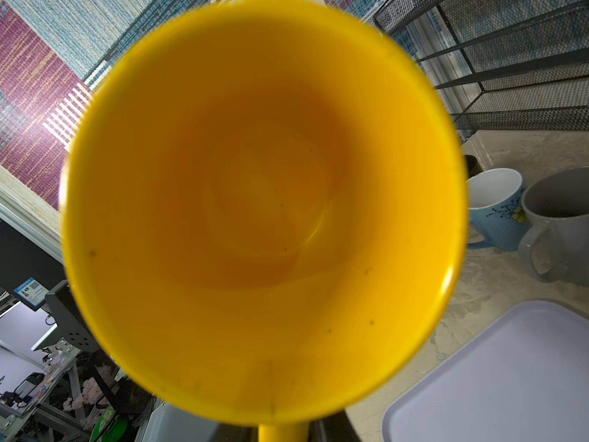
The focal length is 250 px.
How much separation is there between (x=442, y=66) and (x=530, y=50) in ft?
0.584

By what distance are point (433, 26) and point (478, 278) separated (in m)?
0.556

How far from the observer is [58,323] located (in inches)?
13.25

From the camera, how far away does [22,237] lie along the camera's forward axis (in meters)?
0.623

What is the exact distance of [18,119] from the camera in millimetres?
529

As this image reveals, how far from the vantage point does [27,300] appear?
0.657 metres

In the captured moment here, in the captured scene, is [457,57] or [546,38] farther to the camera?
[457,57]

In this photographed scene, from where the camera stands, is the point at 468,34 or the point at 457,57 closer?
the point at 468,34

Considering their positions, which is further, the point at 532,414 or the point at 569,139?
the point at 569,139

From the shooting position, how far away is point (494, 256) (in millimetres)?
419

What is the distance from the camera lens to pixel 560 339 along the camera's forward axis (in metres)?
0.301

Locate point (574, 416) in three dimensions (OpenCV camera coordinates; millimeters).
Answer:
(272, 178, 258)

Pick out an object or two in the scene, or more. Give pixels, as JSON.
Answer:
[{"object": "handle", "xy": [283, 432]}]

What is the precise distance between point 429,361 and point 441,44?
0.660 meters

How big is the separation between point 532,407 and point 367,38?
1.302 ft

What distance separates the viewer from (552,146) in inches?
19.47

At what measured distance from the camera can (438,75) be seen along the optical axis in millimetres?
654

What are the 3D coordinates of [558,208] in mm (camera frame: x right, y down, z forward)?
(329, -15, 326)
